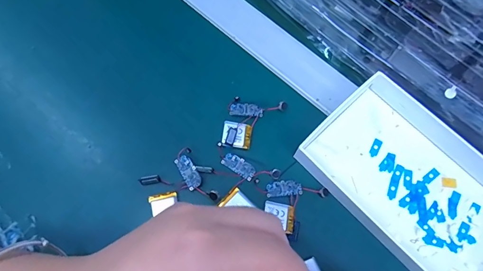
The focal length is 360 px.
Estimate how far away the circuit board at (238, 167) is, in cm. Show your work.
Edge pixels: (224, 156), (254, 175)
Physical size: about 2.9 cm
Size in pixels = sqrt((254 - 224)^2 + (175 - 156)^2) = 36 px
Depth = focal length * physical size / size in pixels = 360 * 2.9 / 36 = 29.0 cm
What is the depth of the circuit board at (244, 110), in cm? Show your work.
Edge pixels: (229, 108), (264, 110)
Physical size: about 3.0 cm
Size in pixels = sqrt((264 - 229)^2 + (110 - 108)^2) = 35 px
Depth = focal length * physical size / size in pixels = 360 * 3.0 / 35 = 30.9 cm
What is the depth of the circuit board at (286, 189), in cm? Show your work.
Edge pixels: (265, 189), (301, 186)
Physical size: about 2.9 cm
Size in pixels = sqrt((301 - 265)^2 + (189 - 186)^2) = 36 px
Depth = focal length * physical size / size in pixels = 360 * 2.9 / 36 = 29.0 cm
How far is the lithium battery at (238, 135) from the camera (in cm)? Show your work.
Edge pixels: (222, 132), (251, 137)
Physical size: about 2.4 cm
Size in pixels = sqrt((251 - 222)^2 + (137 - 132)^2) = 29 px
Depth = focal length * physical size / size in pixels = 360 * 2.4 / 29 = 29.8 cm
